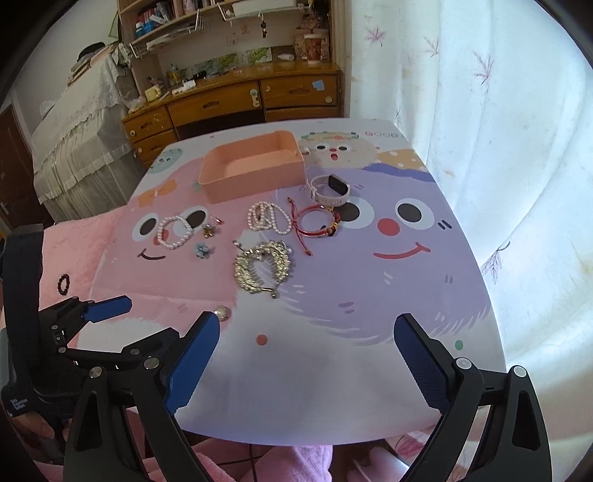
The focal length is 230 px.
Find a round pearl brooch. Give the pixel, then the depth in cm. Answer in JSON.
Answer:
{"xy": [222, 312], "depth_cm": 25.4}

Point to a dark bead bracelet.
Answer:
[64,284]

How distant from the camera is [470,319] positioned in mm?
228

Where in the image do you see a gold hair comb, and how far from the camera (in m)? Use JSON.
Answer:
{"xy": [265, 267], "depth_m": 0.289}

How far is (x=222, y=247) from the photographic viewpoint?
311 mm

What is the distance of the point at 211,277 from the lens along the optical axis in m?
0.28

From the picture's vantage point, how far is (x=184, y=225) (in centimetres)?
34.3

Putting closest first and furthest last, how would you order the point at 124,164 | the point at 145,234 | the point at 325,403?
the point at 325,403, the point at 145,234, the point at 124,164

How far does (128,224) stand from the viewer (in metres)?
0.36

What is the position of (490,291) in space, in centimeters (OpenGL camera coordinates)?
(25.6, -5.1, -23.7)

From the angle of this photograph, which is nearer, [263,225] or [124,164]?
[263,225]

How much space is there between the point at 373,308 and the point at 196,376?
0.696 feet

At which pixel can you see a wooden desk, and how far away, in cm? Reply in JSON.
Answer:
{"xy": [237, 100], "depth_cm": 82.8}

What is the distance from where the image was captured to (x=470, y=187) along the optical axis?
0.883 feet

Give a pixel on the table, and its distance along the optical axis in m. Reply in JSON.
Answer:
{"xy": [389, 297], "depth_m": 0.256}

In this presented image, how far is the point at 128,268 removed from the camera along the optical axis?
0.996 ft

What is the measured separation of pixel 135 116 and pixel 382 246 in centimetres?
135.3

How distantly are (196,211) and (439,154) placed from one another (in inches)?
17.27

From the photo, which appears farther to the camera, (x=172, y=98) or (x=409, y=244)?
(x=172, y=98)

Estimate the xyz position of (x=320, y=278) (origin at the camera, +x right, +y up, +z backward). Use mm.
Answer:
(16, -28, -276)

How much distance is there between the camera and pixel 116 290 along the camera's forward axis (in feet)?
0.92

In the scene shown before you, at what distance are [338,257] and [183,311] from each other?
0.21 m

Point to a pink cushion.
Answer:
(74,252)
